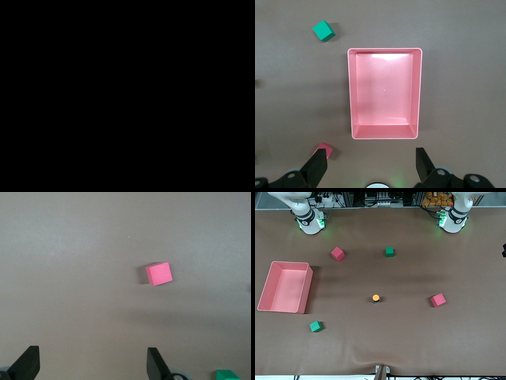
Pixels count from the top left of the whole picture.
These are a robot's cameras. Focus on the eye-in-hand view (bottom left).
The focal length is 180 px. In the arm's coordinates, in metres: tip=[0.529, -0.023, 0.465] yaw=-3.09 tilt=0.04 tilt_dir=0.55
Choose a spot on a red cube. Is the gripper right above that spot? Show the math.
Red cube: pixel (159, 273)
Where the gripper would land: (106, 291)
Gap right in the image: about 0.165 m
Gap up in the image: about 0.062 m
Image right, in the arm's axes = (cos(yaw), sin(yaw)) = (cos(-3.09), sin(-3.09)) = (-0.999, -0.052)
Image up, in the arm's axes = (-sin(yaw), cos(yaw)) = (0.052, -0.999)
Move = gap right * image right + gap up * image up = 0.165 * (-0.999, -0.052) + 0.062 * (0.052, -0.999) = (-0.162, -0.071) m
New position = tip + move = (0.529, -0.023) + (-0.162, -0.071) = (0.367, -0.094) m
Length of the move = sqrt((-0.162)^2 + (-0.071)^2) = 0.177 m
Lined up (within 0.02 m)? 0.177 >= 0.02, so no
